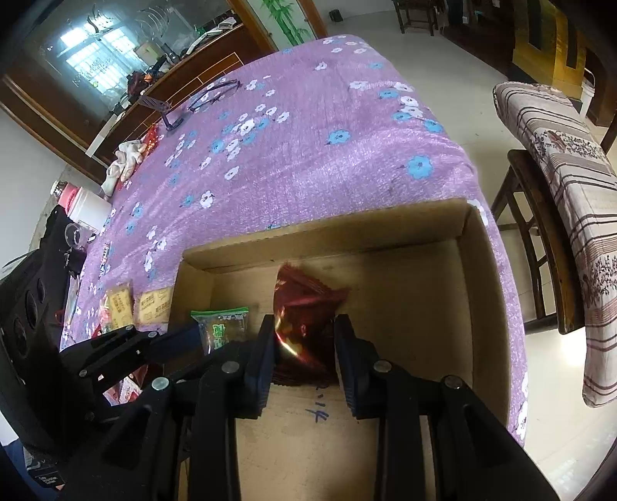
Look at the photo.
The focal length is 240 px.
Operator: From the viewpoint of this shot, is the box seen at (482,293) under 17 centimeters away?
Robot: Yes
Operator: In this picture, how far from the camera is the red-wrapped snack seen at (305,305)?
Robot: 11 centimeters
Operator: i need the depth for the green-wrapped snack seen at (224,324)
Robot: 15 centimeters
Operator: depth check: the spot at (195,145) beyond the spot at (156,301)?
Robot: Yes
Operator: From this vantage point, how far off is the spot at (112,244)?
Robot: 34 centimeters
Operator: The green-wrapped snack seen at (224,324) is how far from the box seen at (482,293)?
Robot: 16 centimeters
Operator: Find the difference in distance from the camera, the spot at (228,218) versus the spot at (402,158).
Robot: 6 centimeters
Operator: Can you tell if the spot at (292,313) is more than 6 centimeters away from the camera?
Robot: Yes
